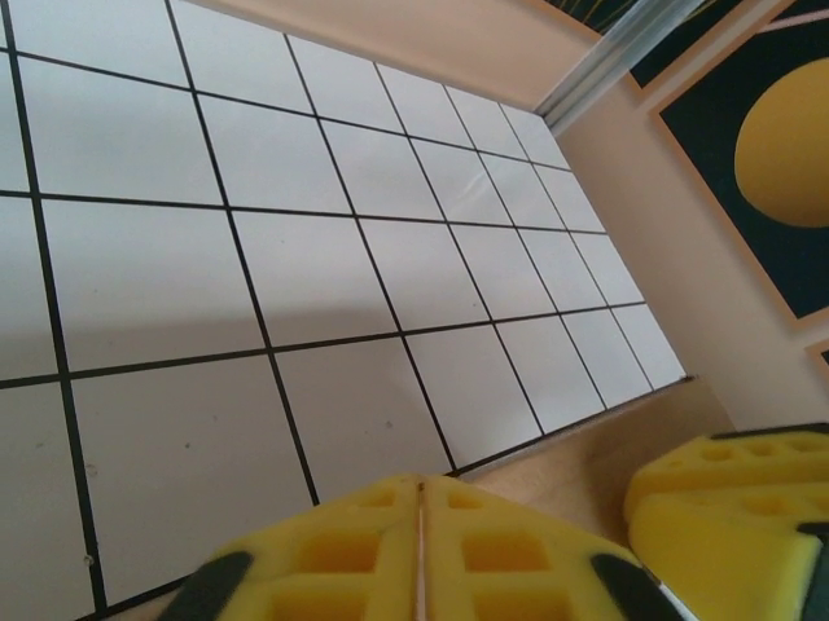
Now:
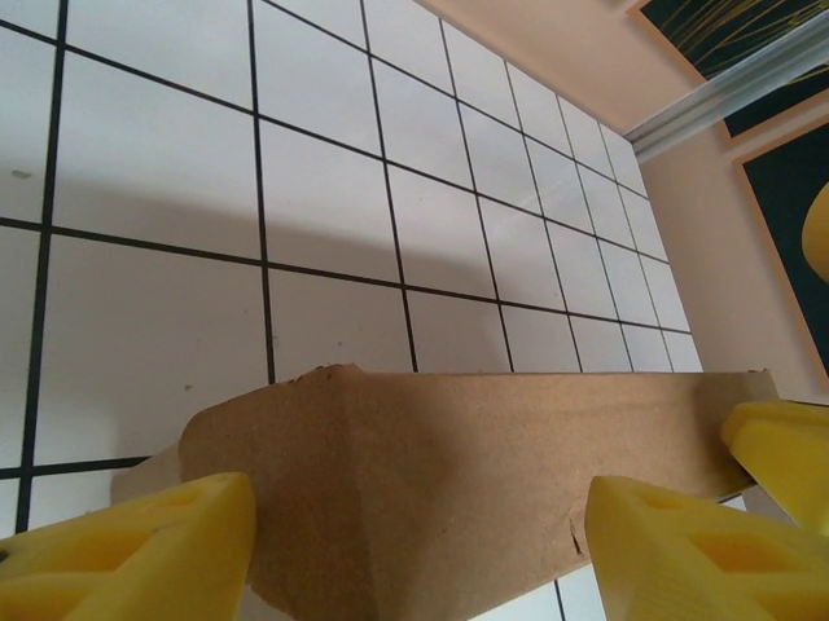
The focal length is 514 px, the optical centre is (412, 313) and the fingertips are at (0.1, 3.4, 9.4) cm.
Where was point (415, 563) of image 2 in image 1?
out of view
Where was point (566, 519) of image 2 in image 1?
out of view
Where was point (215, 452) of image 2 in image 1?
out of view
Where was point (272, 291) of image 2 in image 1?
[78, 406]
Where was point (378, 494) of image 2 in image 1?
out of view
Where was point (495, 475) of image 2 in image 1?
out of view
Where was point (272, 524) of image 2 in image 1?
out of view
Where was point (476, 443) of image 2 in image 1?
out of view
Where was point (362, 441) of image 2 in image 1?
out of view
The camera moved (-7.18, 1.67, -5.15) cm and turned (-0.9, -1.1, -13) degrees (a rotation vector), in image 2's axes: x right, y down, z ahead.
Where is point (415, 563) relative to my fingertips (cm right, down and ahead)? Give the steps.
In image 1: out of view, so can't triangulate
Depth ≈ 8.7 cm
Right of the camera = (x - centre x) * depth / focal length = (415 - 412) * 8.7 / 514 = 0.1 cm
Down from the camera = (y - centre y) * depth / focal length = (563 - 313) * 8.7 / 514 = 4.2 cm
Offset = (right, down, depth) - fingertips = (0.1, 4.2, 8.7) - (0.1, 3.4, 9.4) = (0.0, 0.8, -0.7) cm
Would closing now pinch that exact spot? yes
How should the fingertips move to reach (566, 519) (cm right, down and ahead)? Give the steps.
In image 1: out of view, so can't triangulate
Depth ≈ 11.7 cm
Right of the camera = (x - centre x) * depth / focal length = (566 - 412) * 11.7 / 514 = 3.5 cm
Down from the camera = (y - centre y) * depth / focal length = (519 - 313) * 11.7 / 514 = 4.7 cm
Offset = (right, down, depth) - fingertips = (3.5, 4.7, 11.7) - (0.1, 3.4, 9.4) = (3.4, 1.3, 2.3) cm
Would closing now pinch that exact spot? no
